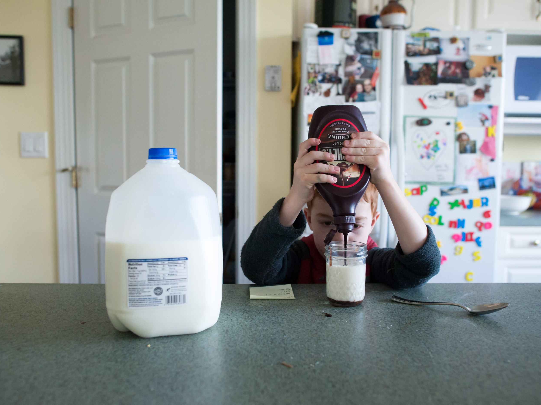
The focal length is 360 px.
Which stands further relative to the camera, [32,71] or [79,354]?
[32,71]

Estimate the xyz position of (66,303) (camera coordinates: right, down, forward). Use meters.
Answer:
(-0.36, 0.18, 0.64)

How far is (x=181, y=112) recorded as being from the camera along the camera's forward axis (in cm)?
161

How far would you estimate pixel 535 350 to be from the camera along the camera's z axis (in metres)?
0.46

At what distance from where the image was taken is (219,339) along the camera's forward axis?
495 millimetres

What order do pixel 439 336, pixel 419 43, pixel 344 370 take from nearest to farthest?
pixel 344 370 → pixel 439 336 → pixel 419 43

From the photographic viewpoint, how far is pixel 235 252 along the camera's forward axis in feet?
6.19

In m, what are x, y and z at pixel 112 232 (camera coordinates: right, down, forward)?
(-0.21, 0.04, 0.49)

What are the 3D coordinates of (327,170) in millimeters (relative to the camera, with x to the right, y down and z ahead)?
(100, -56, 636)

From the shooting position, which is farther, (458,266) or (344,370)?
(458,266)

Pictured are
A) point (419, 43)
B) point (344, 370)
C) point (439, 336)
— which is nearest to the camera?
point (344, 370)

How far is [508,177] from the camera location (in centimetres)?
235

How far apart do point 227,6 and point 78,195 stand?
1.90 metres

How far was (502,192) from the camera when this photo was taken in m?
2.35

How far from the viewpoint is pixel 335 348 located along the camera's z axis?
466 mm

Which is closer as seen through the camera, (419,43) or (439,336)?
(439,336)

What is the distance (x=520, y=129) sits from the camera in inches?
80.1

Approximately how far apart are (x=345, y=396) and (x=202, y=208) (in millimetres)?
290

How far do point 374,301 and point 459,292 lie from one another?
188 millimetres

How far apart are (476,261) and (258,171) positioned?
116cm

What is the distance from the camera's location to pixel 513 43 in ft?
7.10

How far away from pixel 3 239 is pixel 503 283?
217 cm

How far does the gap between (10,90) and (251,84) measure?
121cm
